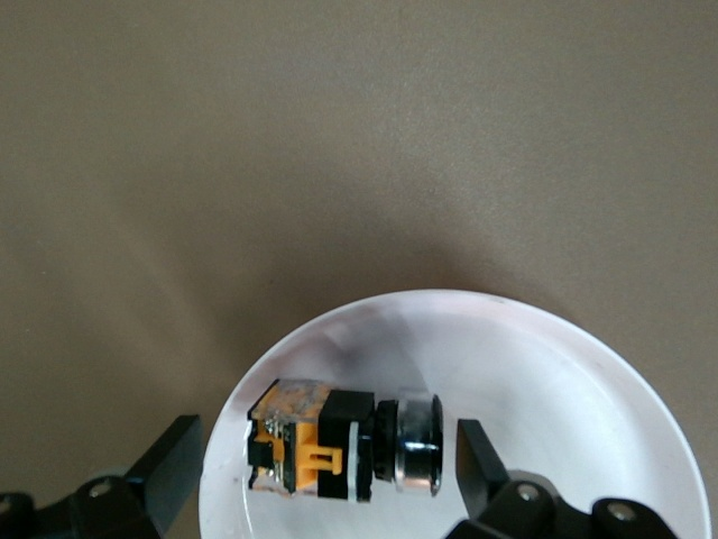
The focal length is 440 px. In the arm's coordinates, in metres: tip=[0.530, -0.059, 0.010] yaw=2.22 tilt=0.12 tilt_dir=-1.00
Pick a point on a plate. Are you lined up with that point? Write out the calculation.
Plate: at (537, 372)
Where the gripper would land: (333, 429)
Offset right in the picture ≈ 0.076 m
Offset up in the picture ≈ 0.021 m
Picture right, in the arm's axes = (cos(yaw), sin(yaw)) = (cos(2.22), sin(2.22)) = (-0.605, 0.797)
Picture up, in the arm's axes = (-sin(yaw), cos(yaw)) = (-0.797, -0.605)
Move = offset right · picture right + offset up · picture up = 0.076 · (-0.605, 0.797) + 0.021 · (-0.797, -0.605) = (-0.063, 0.048) m
Goal = tip + move = (0.530, -0.059) + (-0.063, 0.048) = (0.467, -0.011) m
Length of the move = √((-0.063)² + 0.048²) = 0.079 m
Lined up (within 0.02 m)? 0.079 ≥ 0.02, so no
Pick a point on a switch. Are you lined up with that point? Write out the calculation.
Switch: at (336, 456)
Where the gripper would land: (333, 429)
Offset right in the picture ≈ 0.005 m
Offset up in the picture ≈ 0.002 m
Picture right, in the arm's axes = (cos(yaw), sin(yaw)) = (cos(2.22), sin(2.22)) = (-0.605, 0.797)
Picture up, in the arm's axes = (-sin(yaw), cos(yaw)) = (-0.797, -0.605)
Move = offset right · picture right + offset up · picture up = 0.005 · (-0.605, 0.797) + 0.002 · (-0.797, -0.605) = (-0.005, 0.003) m
Goal = tip + move = (0.530, -0.059) + (-0.005, 0.003) = (0.525, -0.056) m
Length of the move = √((-0.005)² + 0.003²) = 0.006 m
Lined up (within 0.02 m)? 0.006 < 0.02, so yes
